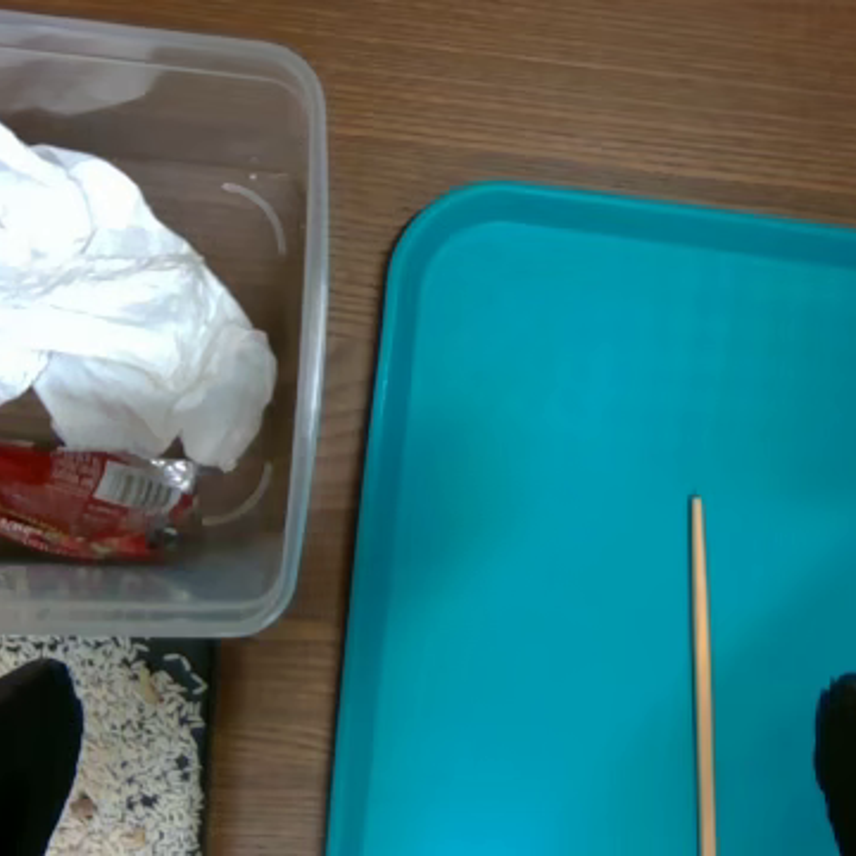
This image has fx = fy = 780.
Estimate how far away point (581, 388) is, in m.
0.346
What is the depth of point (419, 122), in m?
0.338
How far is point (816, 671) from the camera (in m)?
0.361
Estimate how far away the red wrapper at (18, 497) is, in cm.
31.2
